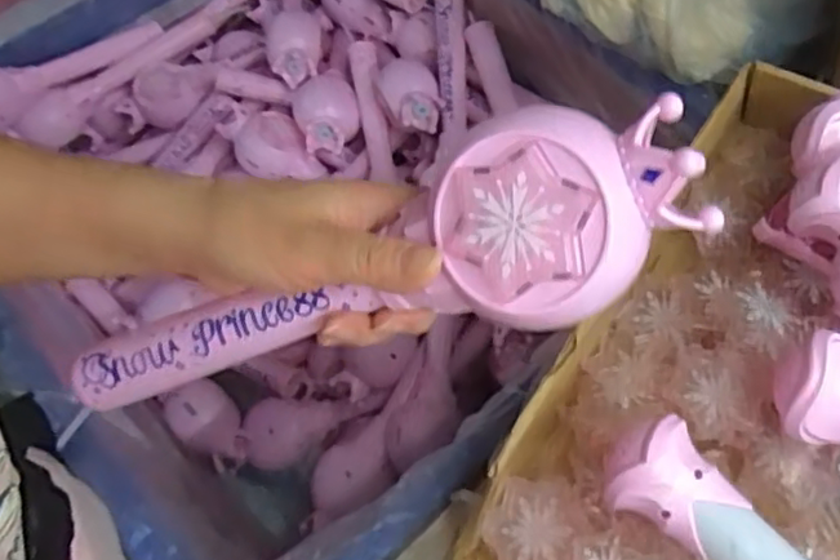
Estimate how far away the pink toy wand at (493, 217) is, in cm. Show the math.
Edges: (73, 373), (704, 163)
Real size ≈ 28.3 cm
Apparent size = √((704 - 73)² + (373 - 163)²) = 665 px
Focal length ≈ 780 px
Distance from the camera = focal length · real size / apparent size = 780 · 28.3 / 665 = 33.2 cm
